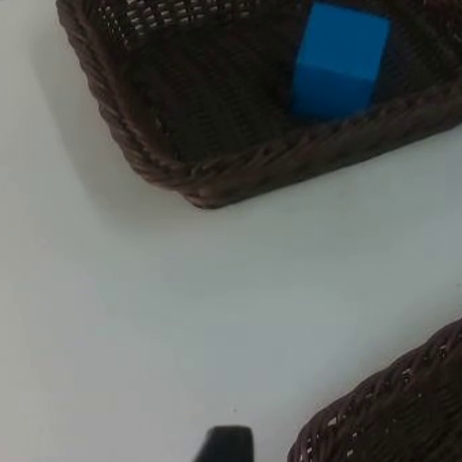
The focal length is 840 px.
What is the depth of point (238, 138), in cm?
53.5
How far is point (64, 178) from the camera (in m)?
0.535
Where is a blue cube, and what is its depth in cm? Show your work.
Location: (345, 40)
Endpoints: (298, 55), (377, 75)
Apparent size = sqrt((377 - 298)**2 + (75 - 55)**2) = 81 px
Real size ~ 4.9 cm
Distance from the camera = focal length * real size / apparent size = 840 * 4.9 / 81 = 50.8 cm
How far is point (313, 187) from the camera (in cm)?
53.8
